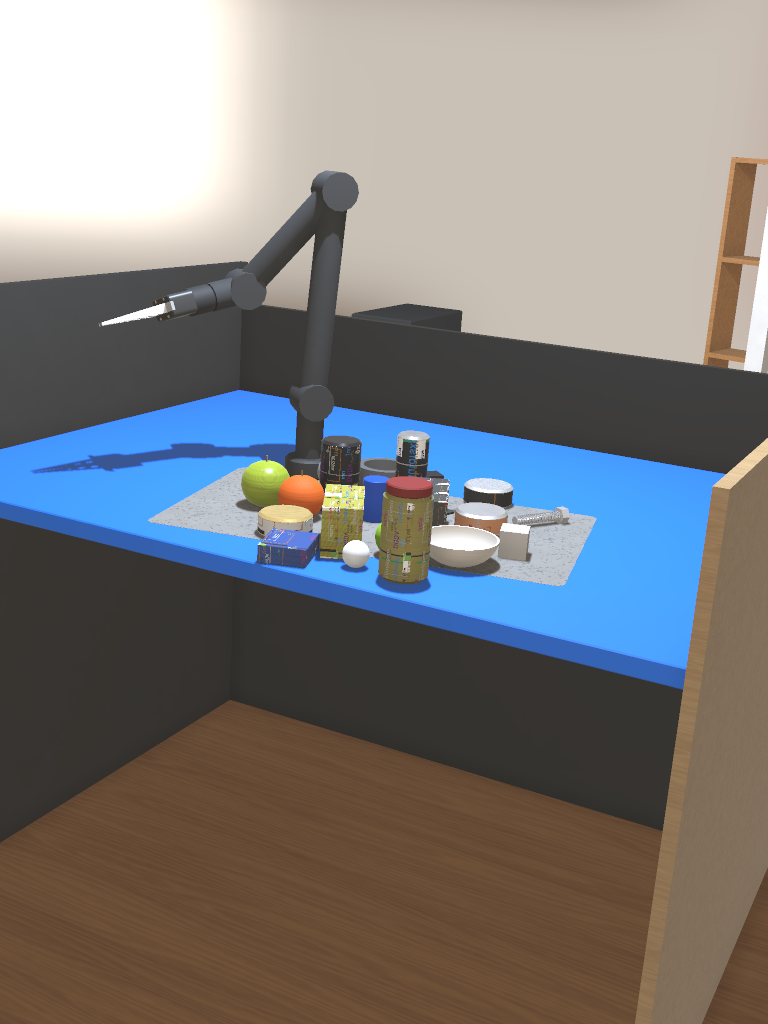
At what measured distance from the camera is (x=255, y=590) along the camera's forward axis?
3.082m

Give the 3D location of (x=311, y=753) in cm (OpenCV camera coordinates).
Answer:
(-17.3, 57.7, 294.9)

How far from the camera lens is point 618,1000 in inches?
84.83

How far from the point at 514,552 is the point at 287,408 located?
1.068 m

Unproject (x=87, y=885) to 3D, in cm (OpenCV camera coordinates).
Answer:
(-57.2, 72.0, 238.1)

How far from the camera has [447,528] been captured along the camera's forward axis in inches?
73.99

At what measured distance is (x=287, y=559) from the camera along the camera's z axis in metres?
1.769

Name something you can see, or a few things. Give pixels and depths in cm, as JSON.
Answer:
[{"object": "box", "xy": [341, 518], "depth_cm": 179.6}]

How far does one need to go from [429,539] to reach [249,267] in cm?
71.2

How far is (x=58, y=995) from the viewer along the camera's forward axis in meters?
2.076

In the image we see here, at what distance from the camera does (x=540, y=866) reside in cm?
254.4

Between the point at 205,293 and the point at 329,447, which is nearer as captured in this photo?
the point at 329,447

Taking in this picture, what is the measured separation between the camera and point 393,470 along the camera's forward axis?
2138 millimetres

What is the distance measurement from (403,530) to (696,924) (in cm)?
74.5

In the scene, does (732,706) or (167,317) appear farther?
(167,317)

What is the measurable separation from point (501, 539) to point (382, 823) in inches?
40.91

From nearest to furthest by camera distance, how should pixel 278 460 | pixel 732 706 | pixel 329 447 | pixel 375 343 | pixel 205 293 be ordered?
pixel 732 706 → pixel 329 447 → pixel 205 293 → pixel 278 460 → pixel 375 343

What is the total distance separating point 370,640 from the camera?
2.955m
